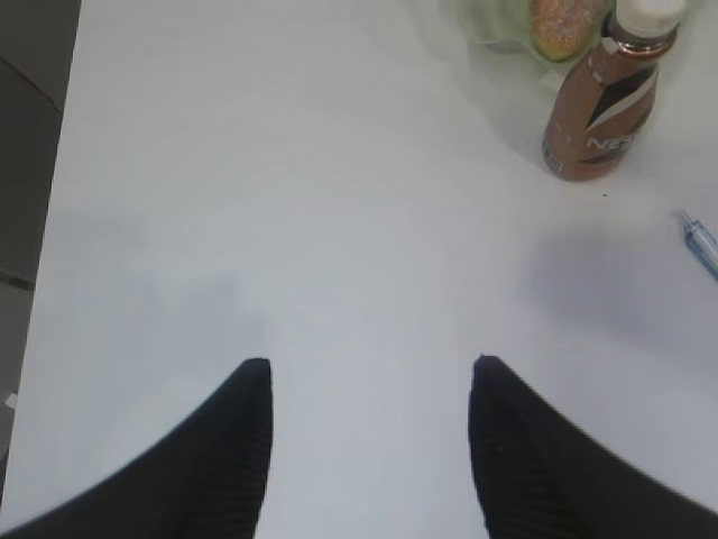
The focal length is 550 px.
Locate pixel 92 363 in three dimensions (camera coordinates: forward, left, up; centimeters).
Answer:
(42.2, 20.3, -8.5)

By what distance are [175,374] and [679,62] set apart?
454 millimetres

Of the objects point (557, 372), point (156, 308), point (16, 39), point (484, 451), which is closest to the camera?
point (484, 451)

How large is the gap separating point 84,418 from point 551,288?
1.155ft

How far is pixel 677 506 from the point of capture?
68 millimetres

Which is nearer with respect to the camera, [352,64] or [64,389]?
[64,389]

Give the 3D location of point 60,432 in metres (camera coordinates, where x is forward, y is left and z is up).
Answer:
(0.409, 0.220, -0.133)

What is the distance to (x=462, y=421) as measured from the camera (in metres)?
0.372

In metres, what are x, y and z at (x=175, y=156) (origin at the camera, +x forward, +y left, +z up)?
(0.471, 0.157, 0.081)

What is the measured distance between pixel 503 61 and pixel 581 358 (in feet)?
0.803

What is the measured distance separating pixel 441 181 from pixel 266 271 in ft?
0.502

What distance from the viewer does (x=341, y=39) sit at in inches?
19.15

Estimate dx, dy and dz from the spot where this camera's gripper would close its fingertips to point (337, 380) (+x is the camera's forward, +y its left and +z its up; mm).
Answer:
(272, 19, -60)

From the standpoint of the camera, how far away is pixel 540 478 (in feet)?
0.264

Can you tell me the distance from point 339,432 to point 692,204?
298 millimetres

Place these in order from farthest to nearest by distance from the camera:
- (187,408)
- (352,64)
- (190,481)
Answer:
(352,64)
(187,408)
(190,481)

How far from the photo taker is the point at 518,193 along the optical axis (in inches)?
16.46

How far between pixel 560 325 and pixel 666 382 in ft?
0.241

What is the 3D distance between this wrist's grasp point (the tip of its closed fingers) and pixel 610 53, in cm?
26.1

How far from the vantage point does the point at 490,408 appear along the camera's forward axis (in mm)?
103

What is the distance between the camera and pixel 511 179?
42.3 centimetres

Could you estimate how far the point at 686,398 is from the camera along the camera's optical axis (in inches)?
14.11

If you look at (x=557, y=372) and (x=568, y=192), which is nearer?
(x=557, y=372)

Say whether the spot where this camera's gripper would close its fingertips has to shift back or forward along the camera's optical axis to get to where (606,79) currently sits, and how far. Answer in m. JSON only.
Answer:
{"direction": "forward", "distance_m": 0.193}

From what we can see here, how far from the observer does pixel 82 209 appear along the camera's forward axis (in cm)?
46.7

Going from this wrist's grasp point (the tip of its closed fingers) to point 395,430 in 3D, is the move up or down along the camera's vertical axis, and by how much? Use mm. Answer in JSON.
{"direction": "down", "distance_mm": 90}
